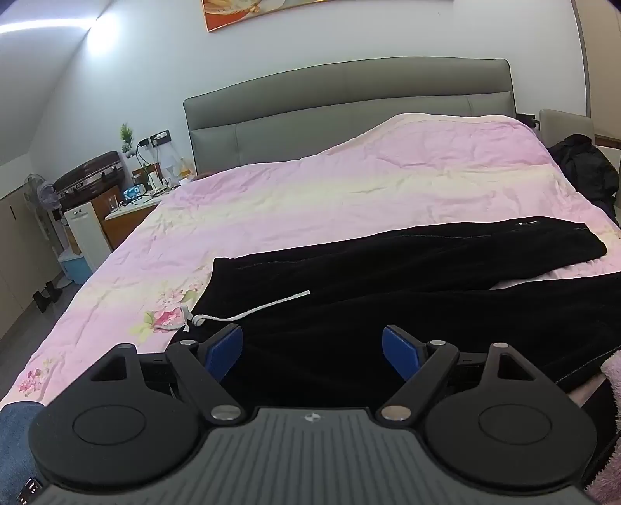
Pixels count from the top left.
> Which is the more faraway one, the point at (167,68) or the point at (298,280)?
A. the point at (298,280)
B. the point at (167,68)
B
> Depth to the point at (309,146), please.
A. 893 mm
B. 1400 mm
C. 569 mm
B
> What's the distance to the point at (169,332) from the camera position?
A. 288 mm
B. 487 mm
B
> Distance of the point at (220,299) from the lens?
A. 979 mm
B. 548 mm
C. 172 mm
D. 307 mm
B
